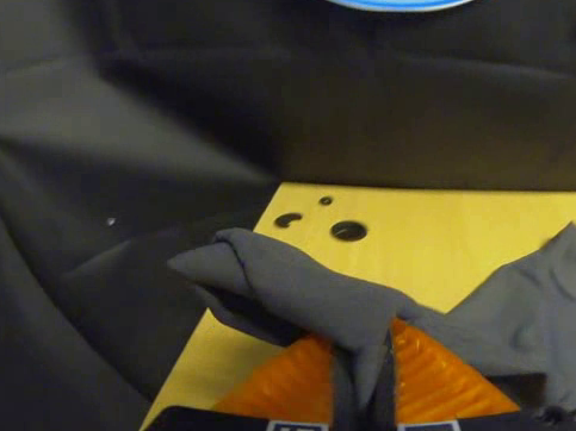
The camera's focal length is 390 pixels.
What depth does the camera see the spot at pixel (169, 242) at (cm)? 67.9 centimetres.
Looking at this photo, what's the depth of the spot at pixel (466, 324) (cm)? 37.2 centimetres.
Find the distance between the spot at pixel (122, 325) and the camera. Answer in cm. 62.7 centimetres.
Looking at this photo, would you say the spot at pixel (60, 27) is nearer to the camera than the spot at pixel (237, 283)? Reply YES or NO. NO.
